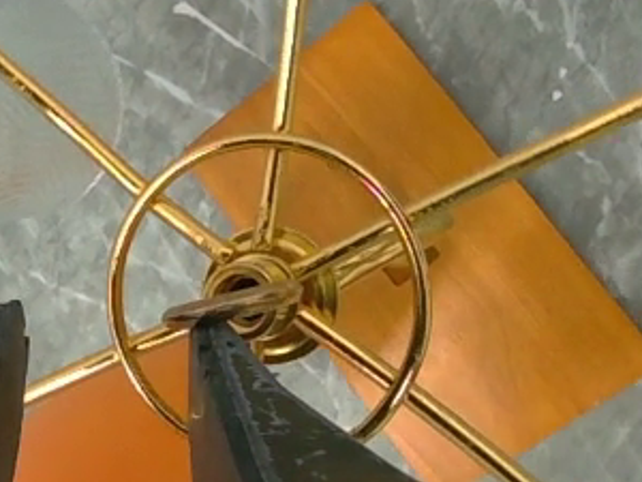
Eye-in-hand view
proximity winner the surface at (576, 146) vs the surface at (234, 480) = the surface at (234, 480)
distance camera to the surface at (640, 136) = 46 centimeters
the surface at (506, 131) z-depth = 47 centimeters
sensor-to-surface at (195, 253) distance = 49 centimeters
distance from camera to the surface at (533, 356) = 45 centimeters
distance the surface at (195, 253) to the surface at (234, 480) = 42 centimeters
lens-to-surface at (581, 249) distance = 46 centimeters
